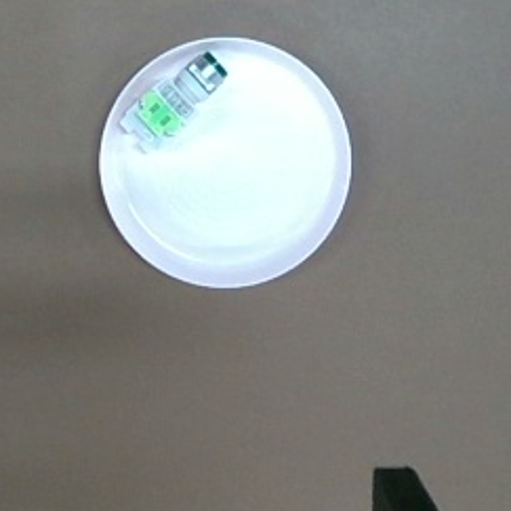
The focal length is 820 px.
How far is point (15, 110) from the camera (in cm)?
61.5
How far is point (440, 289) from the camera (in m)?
0.621
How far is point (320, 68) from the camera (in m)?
0.606
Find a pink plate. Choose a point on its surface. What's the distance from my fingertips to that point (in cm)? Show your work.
Where the fingertips would meet: at (134, 484), depth ≈ 16.4 cm
Pink plate: at (257, 196), depth ≈ 61.4 cm
Ahead = object depth − fingertip depth = 61.4 − 16.4 = 45.0 cm
Right of the fingertips ≈ 6.3 cm
Down from the fingertips ≈ -5.4 cm
Total distance = √(ahead² + right² + down²) = √(45.0² + 6.3² + (-5.4)²) = 45.8 cm
